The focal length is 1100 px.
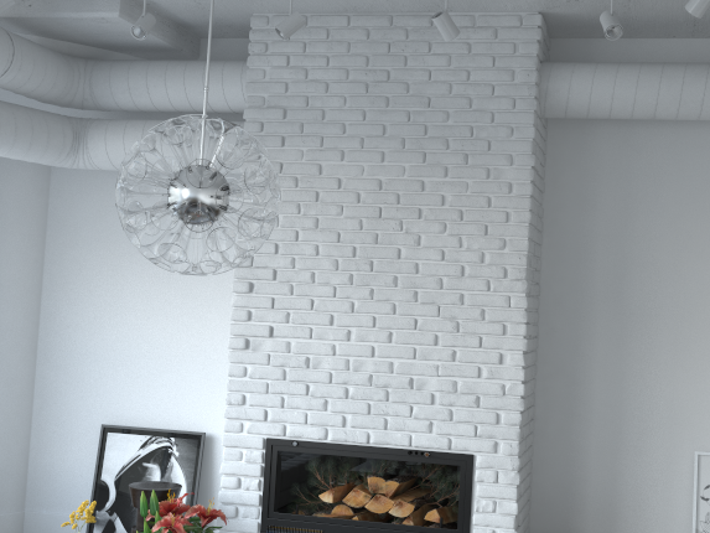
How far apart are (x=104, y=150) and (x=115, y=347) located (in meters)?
1.28

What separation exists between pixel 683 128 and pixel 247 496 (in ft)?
10.5

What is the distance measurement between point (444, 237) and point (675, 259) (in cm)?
136

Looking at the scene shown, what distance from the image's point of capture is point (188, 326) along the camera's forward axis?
6.93 metres

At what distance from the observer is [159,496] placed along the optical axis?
5.96 meters

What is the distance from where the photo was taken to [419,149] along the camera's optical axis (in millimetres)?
5975

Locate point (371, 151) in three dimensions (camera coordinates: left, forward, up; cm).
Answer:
(-9, 604, 63)

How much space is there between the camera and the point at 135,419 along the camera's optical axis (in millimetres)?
6995

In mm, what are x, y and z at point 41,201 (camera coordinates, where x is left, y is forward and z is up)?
(1999, 7176, 420)

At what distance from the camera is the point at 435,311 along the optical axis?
5.90 m

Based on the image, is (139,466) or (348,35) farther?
(139,466)

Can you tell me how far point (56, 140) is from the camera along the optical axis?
651 cm

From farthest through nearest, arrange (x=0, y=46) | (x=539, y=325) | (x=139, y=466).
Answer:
(x=139, y=466), (x=539, y=325), (x=0, y=46)

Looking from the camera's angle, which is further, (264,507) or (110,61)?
(110,61)

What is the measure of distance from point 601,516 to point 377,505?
130cm

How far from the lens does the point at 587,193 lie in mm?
6288

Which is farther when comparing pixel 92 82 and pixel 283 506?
pixel 92 82

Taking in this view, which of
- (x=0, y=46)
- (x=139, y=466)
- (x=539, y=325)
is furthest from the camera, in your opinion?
(x=139, y=466)

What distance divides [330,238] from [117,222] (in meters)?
1.71

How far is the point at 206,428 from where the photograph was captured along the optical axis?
6.86m

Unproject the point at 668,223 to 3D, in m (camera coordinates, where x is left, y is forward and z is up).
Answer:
(-1.79, 6.16, 0.24)

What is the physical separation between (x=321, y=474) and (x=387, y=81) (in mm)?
2179

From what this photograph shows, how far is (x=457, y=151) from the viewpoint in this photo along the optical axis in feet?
19.4
